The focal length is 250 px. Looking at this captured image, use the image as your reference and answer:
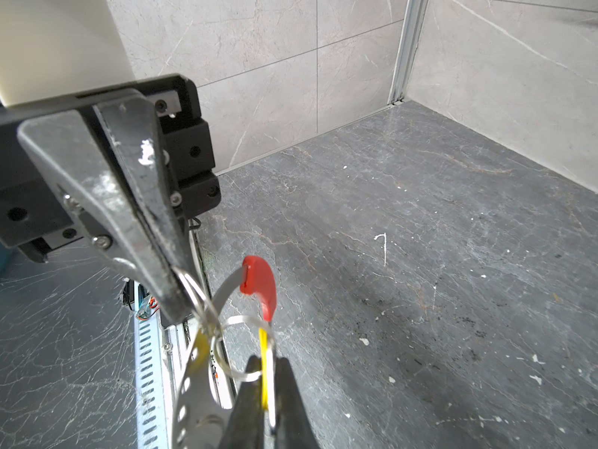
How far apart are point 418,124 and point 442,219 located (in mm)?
326

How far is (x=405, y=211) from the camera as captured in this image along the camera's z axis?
52.6 centimetres

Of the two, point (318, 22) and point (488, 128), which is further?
point (488, 128)

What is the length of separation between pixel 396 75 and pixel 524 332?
0.713 metres

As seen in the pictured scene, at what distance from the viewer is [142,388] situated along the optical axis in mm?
342

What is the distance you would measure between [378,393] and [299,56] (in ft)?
2.259

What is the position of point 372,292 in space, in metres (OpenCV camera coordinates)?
(0.115, 0.103, 0.421)

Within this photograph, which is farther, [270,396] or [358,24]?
[358,24]

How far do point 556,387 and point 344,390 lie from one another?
0.248 metres

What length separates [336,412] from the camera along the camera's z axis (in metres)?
0.324

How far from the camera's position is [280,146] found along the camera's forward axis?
2.565 feet

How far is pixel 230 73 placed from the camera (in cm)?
59.3

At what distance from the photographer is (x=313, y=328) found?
389mm

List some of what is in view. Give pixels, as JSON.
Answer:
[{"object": "keyring", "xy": [258, 283]}, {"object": "thin silver split ring", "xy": [196, 291]}]

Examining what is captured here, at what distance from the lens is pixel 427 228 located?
0.494 metres

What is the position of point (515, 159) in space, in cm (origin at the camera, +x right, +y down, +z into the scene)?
(45.9, -13.0, 59.7)

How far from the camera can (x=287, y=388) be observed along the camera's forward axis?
0.237ft
